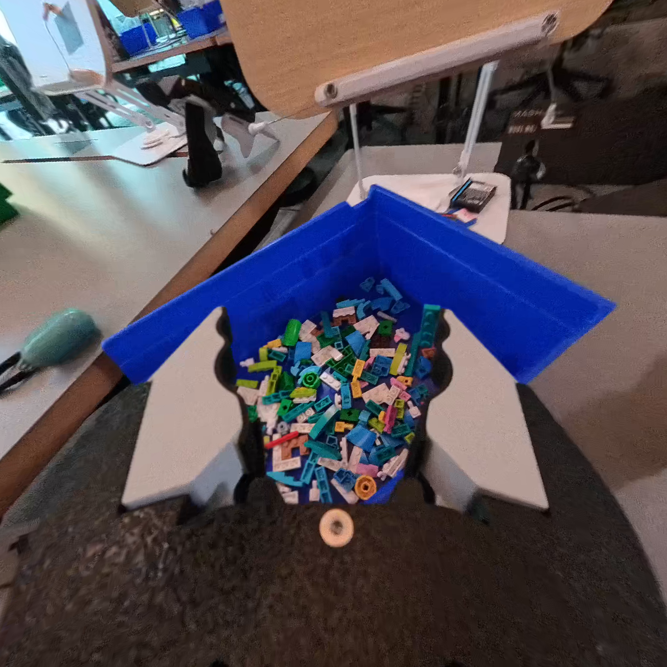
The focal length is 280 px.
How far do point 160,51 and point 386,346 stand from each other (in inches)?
94.02

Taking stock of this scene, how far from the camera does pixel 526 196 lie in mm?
394

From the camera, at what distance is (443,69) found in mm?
262

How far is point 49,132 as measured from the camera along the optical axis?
9.288 feet

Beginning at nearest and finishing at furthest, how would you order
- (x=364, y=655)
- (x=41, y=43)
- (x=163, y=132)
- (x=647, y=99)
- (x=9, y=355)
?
(x=364, y=655) < (x=9, y=355) < (x=647, y=99) < (x=41, y=43) < (x=163, y=132)

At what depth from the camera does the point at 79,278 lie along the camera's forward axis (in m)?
0.34

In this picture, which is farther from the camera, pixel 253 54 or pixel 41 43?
pixel 41 43

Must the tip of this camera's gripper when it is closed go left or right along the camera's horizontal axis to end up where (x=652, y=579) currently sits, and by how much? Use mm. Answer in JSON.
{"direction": "right", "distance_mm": 54}

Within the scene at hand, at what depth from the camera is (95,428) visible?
257mm

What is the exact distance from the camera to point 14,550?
0.24 metres

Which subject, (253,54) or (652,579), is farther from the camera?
(253,54)

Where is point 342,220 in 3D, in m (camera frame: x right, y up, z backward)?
(0.008, 0.110, -0.272)

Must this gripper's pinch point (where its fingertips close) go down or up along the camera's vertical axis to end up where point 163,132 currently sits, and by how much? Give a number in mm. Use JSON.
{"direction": "up", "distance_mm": 417}

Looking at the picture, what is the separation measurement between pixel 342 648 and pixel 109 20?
3.17m

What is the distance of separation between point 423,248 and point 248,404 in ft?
0.72

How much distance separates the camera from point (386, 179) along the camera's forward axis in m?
0.45

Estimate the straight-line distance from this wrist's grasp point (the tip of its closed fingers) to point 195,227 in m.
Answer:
0.29

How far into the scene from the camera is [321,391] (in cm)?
26.9

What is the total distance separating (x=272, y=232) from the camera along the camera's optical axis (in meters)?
0.46

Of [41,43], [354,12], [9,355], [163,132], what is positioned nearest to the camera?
[354,12]

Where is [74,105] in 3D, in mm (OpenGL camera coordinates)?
(-1858, 1631, -2005)

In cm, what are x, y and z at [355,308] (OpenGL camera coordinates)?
(2.5, 2.8, -31.3)

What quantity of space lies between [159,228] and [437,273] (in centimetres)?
35.9

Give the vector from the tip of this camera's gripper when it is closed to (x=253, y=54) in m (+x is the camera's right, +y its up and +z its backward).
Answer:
(-0.072, 0.236, -0.100)

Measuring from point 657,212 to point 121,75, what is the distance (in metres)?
2.92

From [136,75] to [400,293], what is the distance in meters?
2.79
